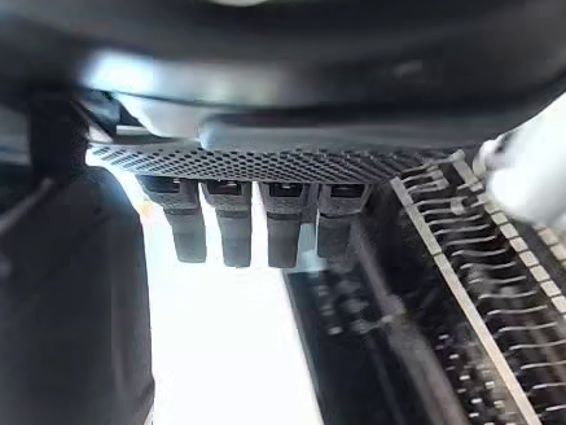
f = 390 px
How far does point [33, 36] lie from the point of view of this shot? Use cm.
5 centimeters

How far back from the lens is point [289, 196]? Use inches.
5 inches

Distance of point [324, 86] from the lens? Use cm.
5 centimeters

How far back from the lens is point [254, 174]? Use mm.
91 millimeters

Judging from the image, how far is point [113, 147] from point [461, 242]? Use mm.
474 millimeters

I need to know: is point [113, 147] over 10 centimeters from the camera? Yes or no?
no

